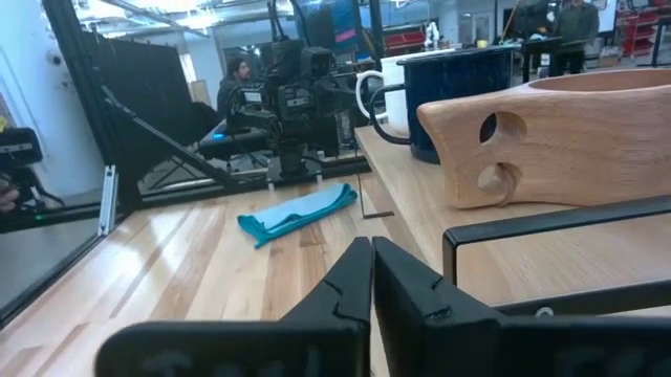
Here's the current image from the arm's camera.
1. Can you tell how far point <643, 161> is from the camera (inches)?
6.6
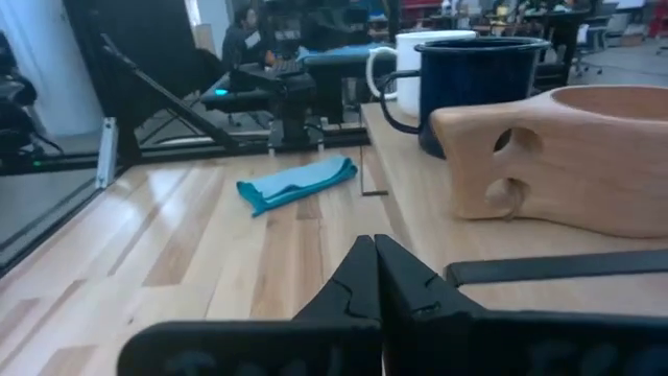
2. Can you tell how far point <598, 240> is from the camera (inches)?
7.1
